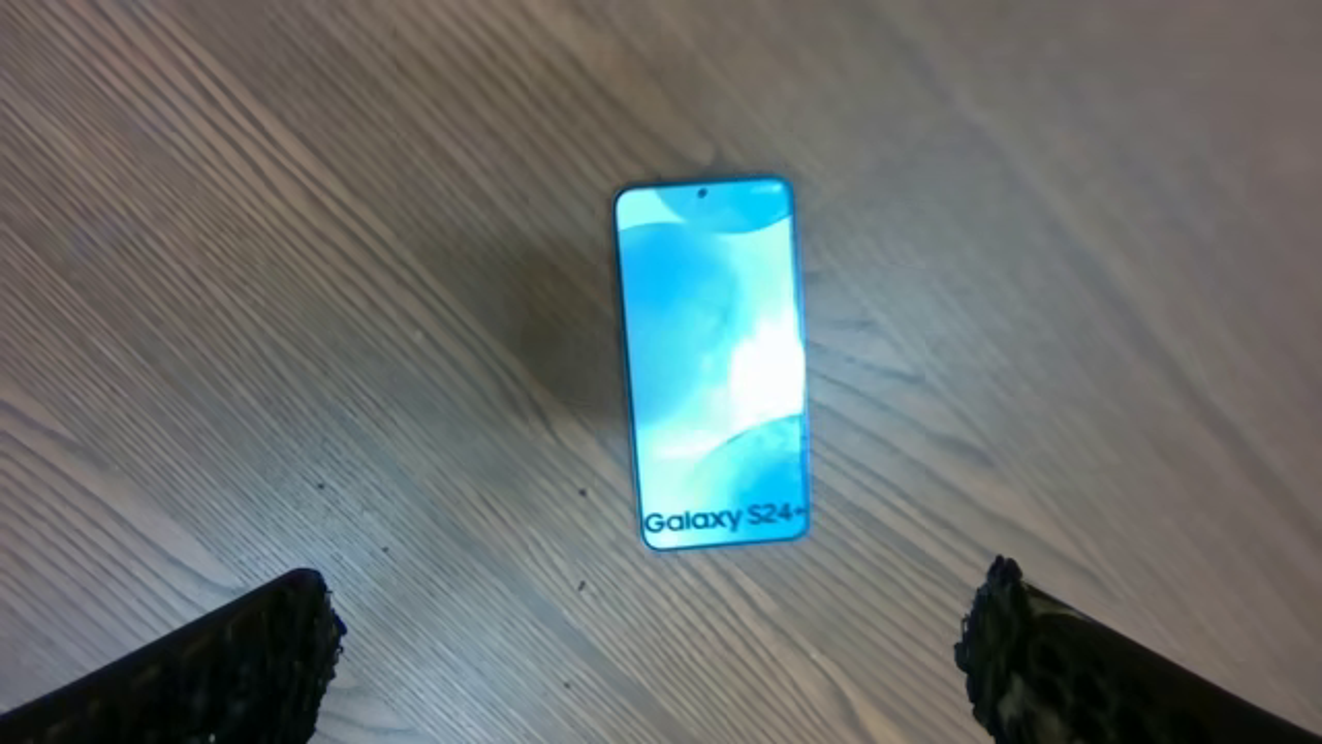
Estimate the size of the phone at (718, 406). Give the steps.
Actual span ≈ 15.7 cm
Opposite edges: (702, 182), (729, 545)
Span in pixels = √((729 − 702)² + (545 − 182)²) = 364 px
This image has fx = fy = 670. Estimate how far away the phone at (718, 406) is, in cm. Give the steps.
Distance from the camera = focal length × actual span / span in pixels = 670 × 15.7 / 364 = 28.9 cm
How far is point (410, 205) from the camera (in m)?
0.282
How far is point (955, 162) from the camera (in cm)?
28.4
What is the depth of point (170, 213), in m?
0.281
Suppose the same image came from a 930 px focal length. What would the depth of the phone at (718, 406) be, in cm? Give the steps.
Distance from the camera = focal length × actual span / span in pixels = 930 × 15.7 / 364 = 40.1 cm
